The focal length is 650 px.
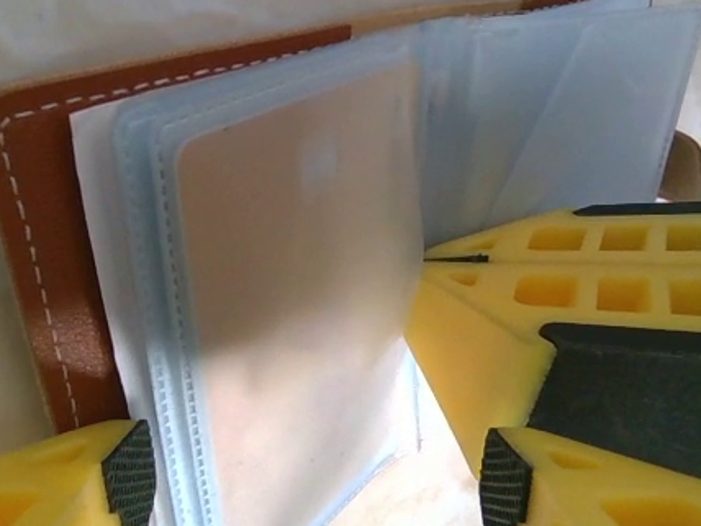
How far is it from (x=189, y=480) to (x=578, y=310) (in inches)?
2.64

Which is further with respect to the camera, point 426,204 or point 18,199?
point 426,204

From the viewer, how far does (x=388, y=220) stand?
0.377 feet

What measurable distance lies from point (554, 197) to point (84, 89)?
0.362 ft

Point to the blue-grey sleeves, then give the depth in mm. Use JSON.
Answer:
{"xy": [538, 100], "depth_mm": 134}

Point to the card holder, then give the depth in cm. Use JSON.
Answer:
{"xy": [31, 199], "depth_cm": 7.6}

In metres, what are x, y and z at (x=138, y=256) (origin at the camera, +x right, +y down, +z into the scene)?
(-0.026, -0.001, 0.078)

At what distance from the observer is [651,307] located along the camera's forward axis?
0.104 metres

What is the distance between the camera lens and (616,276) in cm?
11.2

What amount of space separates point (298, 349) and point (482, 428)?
0.035 meters

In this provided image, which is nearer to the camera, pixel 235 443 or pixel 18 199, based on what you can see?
pixel 18 199

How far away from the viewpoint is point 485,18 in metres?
0.117

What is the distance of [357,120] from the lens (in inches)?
3.92

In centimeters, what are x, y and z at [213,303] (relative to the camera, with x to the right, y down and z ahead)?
(-1.9, 0.6, 8.9)

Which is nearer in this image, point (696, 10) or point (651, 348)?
point (651, 348)

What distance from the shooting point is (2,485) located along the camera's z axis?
0.232ft

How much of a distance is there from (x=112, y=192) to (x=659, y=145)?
0.497 ft

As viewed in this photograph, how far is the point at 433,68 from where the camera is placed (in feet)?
0.367

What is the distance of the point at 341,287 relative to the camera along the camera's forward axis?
4.34 inches
